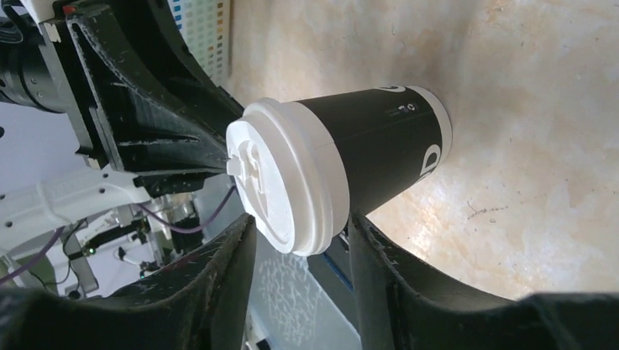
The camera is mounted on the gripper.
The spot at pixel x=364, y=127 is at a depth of 18.6 cm.
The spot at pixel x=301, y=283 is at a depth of 52.1 cm.
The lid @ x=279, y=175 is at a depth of 16.5 cm.
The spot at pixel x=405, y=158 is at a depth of 19.7 cm.
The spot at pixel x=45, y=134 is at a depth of 68.4 cm.
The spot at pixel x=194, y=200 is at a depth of 103.4 cm.
